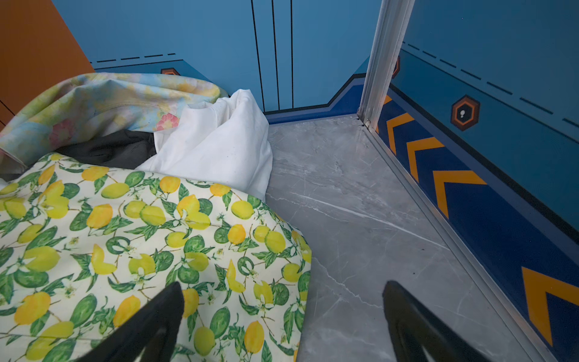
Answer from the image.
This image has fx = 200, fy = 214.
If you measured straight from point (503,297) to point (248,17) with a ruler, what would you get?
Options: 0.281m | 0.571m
0.571m
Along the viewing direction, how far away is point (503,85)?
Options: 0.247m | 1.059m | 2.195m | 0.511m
0.247m
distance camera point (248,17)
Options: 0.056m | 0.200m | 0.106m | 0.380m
0.380m
